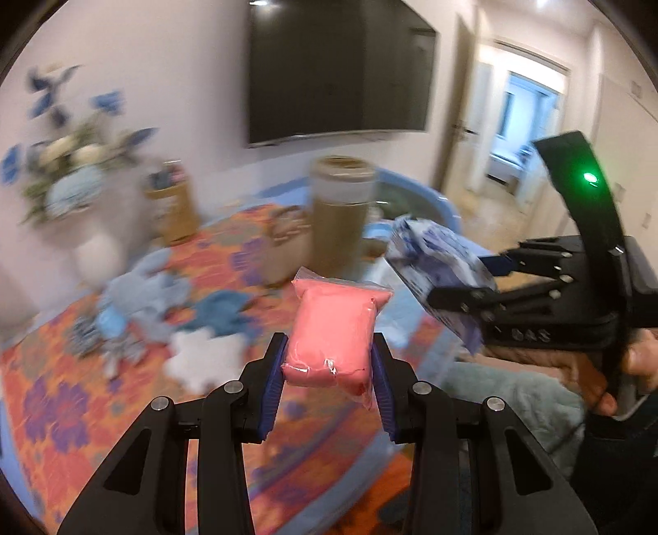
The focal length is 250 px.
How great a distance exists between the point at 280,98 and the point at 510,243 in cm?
273.6

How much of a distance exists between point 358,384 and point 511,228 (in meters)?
3.337

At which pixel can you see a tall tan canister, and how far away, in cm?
(341, 223), 25.0 cm

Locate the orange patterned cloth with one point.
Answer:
(82, 395)

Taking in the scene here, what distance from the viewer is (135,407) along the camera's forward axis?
206mm

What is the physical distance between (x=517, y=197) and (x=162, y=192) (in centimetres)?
468.9

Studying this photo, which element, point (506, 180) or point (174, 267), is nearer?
point (174, 267)

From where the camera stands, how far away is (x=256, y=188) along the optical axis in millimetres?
630

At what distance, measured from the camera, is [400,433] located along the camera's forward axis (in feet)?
0.209

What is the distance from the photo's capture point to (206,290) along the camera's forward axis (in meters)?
0.359

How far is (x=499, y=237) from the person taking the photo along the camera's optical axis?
2246 mm

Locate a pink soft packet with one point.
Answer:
(334, 329)

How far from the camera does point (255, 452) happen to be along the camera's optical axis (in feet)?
0.658

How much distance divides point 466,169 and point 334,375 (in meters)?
2.460

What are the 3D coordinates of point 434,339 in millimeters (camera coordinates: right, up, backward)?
(149, -89, -319)

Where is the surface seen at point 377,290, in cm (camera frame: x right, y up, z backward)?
(2.6, -0.8, -12.8)

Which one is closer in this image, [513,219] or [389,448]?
[389,448]

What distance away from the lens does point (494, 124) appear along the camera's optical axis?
2189 mm

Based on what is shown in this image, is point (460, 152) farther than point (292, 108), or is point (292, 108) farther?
point (460, 152)

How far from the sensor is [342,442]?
0.712 feet
